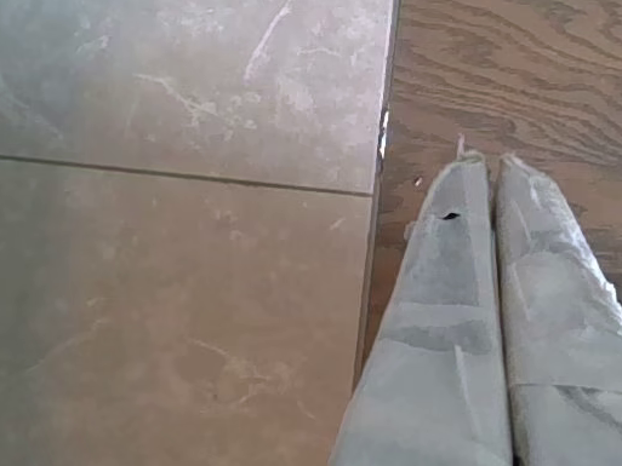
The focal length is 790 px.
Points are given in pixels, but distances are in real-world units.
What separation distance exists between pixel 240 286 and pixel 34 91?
0.215 meters

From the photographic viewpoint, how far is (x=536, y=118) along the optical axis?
0.565 m

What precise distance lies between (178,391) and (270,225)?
14.4cm

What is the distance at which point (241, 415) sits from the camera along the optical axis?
60.0 centimetres

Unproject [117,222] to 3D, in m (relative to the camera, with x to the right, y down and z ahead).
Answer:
(-0.142, -0.009, 0.611)

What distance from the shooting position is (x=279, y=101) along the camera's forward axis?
1.941ft

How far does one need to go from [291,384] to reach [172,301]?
10.9cm

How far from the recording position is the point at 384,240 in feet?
1.923

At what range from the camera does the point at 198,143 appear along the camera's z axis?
0.601 meters

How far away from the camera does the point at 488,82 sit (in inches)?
22.42

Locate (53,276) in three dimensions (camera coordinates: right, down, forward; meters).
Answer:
(-0.190, 0.033, 0.619)

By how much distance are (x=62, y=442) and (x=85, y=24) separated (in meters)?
0.318

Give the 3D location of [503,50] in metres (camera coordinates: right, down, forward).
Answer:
(0.146, -0.138, 0.567)

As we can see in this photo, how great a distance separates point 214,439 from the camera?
23.76 inches

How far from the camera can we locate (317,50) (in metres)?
0.587

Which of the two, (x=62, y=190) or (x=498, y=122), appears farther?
(x=62, y=190)

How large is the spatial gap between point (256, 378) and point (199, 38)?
0.854ft

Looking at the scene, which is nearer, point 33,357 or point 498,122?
point 498,122

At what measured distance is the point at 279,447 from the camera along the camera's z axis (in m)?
0.596

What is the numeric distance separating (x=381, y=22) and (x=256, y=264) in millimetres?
205

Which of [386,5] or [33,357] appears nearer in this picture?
[386,5]
